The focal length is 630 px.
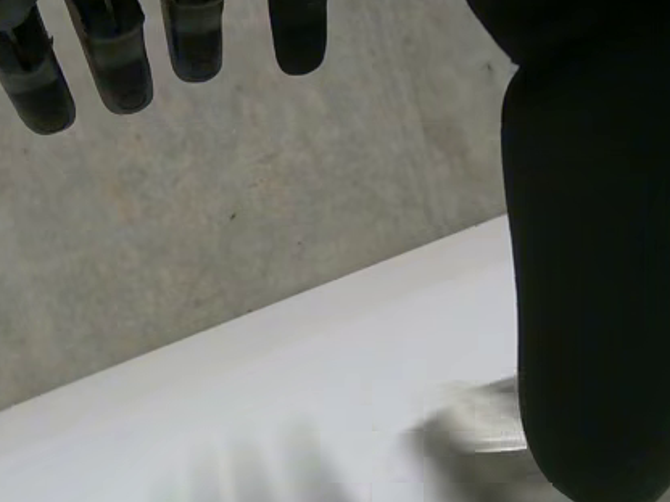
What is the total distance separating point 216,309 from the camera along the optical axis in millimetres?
649

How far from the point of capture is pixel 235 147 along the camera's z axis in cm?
63.7

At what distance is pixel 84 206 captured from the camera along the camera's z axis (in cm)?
61.0

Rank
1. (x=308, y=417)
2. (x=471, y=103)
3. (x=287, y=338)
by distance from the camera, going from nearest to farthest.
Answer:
(x=308, y=417) → (x=287, y=338) → (x=471, y=103)

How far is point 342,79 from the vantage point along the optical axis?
65.4 cm

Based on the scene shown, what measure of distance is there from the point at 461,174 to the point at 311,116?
175mm

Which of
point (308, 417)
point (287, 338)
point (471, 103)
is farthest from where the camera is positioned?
point (471, 103)

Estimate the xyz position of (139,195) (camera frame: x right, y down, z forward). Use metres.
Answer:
(-0.192, -0.054, 0.621)

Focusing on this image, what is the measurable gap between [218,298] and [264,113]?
19.2 cm

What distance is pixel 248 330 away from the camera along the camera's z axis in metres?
0.58

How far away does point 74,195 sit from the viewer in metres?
0.61

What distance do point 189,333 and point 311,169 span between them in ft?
0.69

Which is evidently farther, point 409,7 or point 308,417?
point 409,7

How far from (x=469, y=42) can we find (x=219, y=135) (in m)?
0.28

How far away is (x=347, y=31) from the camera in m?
0.65

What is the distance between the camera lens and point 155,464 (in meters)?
0.36

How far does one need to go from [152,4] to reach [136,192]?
174 mm

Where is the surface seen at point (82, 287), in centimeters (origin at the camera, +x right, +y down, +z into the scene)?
(-24.9, 3.6, 61.7)

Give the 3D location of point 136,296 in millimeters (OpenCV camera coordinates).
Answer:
(-200, 47, 631)

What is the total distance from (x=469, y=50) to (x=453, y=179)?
13.3 centimetres

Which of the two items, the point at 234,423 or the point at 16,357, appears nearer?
the point at 234,423

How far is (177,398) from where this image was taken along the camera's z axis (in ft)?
1.50

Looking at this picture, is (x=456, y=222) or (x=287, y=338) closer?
(x=287, y=338)
